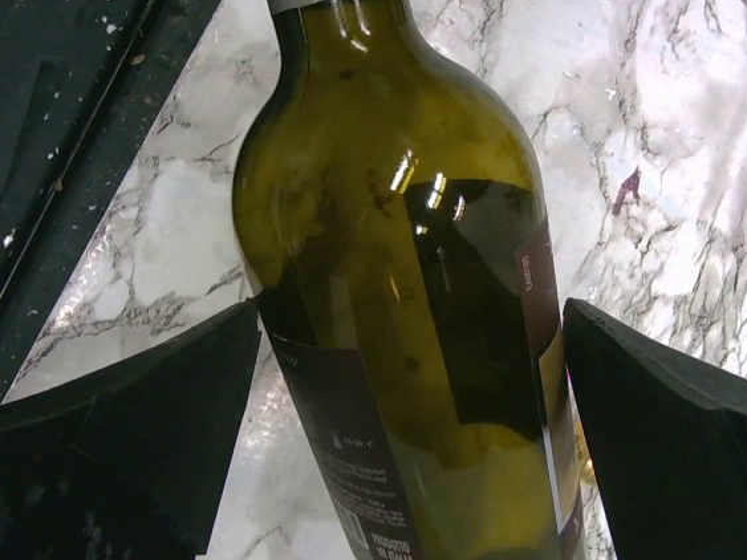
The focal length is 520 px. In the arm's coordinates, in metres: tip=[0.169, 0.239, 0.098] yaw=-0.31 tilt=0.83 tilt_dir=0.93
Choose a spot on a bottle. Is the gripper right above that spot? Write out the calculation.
Bottle: at (400, 255)
Going straight down, the gripper lands at: (408, 313)
Error right in the picture: about -0.016 m
Error up in the picture: about 0.022 m
Picture right, in the arm's axes = (cos(yaw), sin(yaw)) = (cos(-0.31), sin(-0.31)) = (0.952, -0.305)
Picture up, in the arm's axes = (-sin(yaw), cos(yaw)) = (0.305, 0.952)
Move = error right * picture right + error up * picture up = -0.016 * (0.952, -0.305) + 0.022 * (0.305, 0.952) = (-0.009, 0.026) m
Target = tip + move = (0.169, 0.239) + (-0.009, 0.026) = (0.160, 0.265) m
Length of the move = sqrt((-0.009)^2 + 0.026^2) = 0.028 m
Lined up (within 0.02 m)? 0.028 >= 0.02, so no
